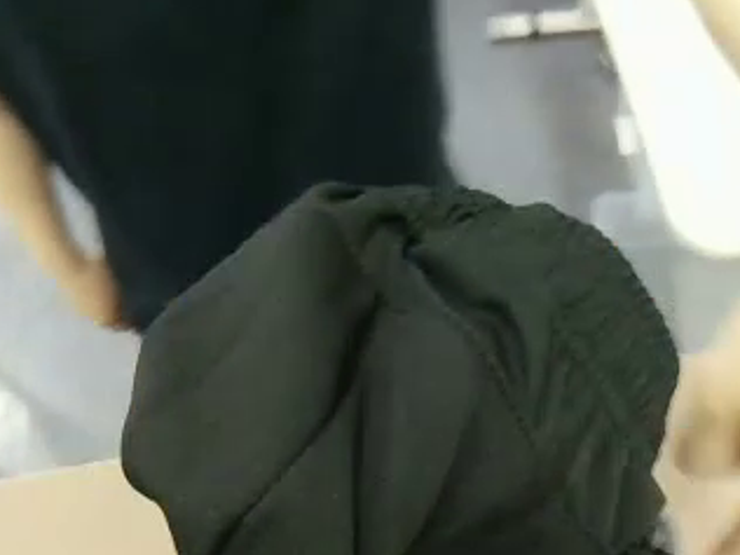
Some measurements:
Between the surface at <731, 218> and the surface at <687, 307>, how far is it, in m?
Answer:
It's about 0.92 meters.
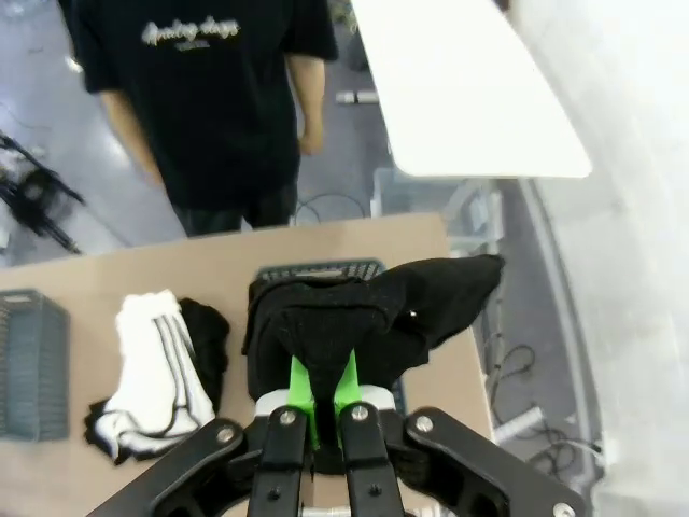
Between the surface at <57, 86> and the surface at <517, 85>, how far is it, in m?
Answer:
It's about 2.84 meters.
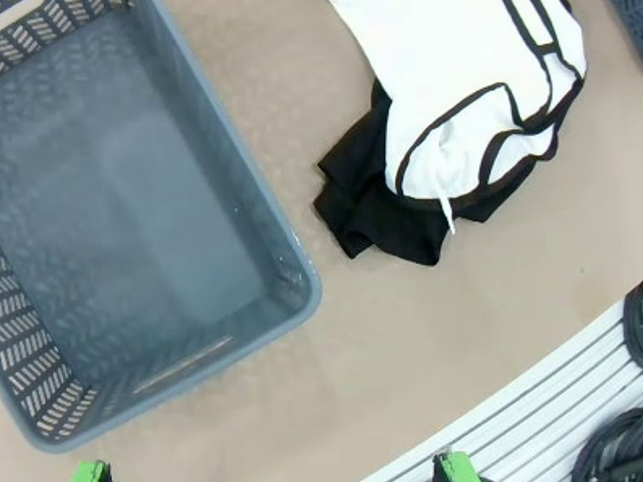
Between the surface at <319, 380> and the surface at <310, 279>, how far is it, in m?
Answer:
It's about 0.16 meters.
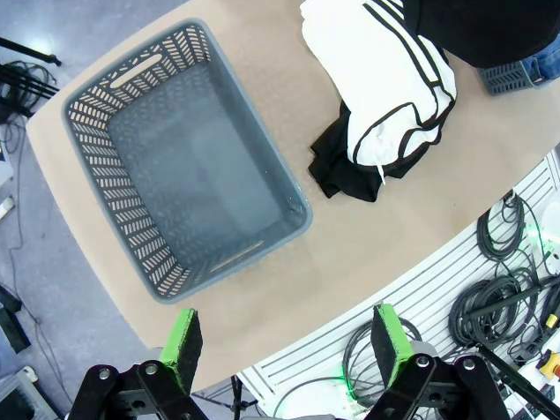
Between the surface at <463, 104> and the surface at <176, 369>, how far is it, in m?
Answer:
It's about 0.60 meters.
